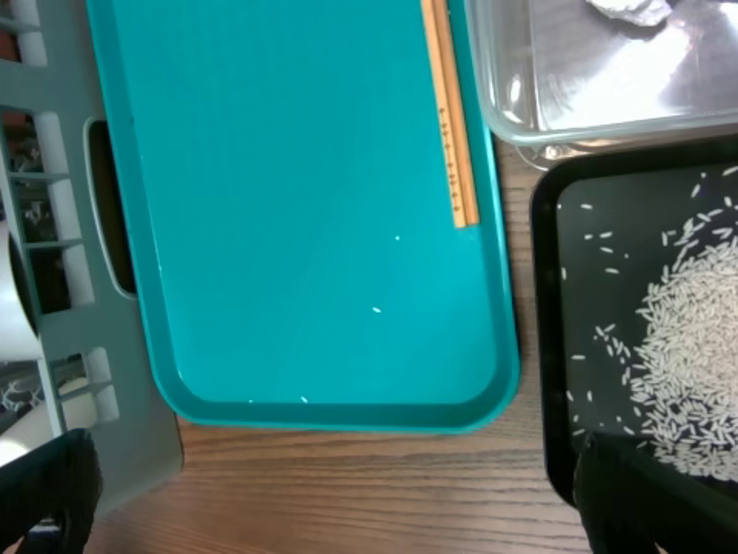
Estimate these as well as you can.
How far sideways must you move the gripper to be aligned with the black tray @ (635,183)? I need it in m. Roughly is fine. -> 0.16m right
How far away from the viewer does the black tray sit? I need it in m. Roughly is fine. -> 0.26m
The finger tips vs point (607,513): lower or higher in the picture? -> higher
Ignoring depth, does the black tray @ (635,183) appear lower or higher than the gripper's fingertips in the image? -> higher
